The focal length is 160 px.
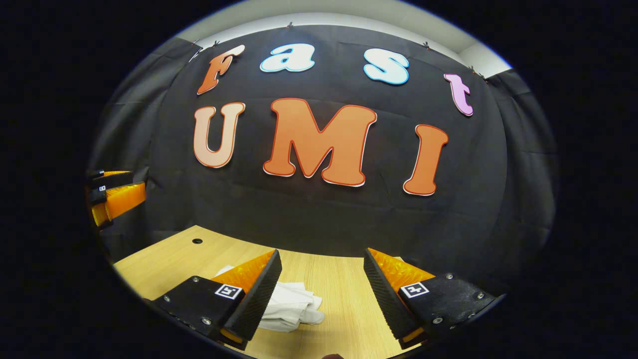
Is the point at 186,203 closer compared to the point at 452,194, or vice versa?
the point at 452,194

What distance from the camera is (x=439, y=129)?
0.448 m

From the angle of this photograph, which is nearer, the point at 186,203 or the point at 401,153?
the point at 401,153

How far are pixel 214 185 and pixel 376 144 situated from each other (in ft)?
2.378

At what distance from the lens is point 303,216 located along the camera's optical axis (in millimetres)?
640

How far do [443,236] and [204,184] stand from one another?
47.15 inches

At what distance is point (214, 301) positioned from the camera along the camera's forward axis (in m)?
0.053

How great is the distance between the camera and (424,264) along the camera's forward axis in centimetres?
62.3

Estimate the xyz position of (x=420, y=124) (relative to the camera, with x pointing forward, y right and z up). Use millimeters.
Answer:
(459, 385, 294)

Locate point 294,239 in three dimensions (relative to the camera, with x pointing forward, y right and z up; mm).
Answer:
(692, -93, -220)

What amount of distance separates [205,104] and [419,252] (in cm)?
131.5

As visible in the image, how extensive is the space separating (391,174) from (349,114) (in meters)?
0.275

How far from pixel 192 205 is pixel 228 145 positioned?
50.0 centimetres

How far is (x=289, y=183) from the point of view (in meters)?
0.598

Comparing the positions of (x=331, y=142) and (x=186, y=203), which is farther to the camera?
(x=186, y=203)

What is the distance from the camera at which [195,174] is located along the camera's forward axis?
68.5 centimetres

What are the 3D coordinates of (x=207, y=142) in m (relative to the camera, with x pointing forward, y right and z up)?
(0.609, -0.505, 0.280)

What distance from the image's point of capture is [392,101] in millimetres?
453

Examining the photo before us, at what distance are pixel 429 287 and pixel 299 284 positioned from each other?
562 mm

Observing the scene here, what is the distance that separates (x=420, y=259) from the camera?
24.82 inches

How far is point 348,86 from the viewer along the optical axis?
459mm
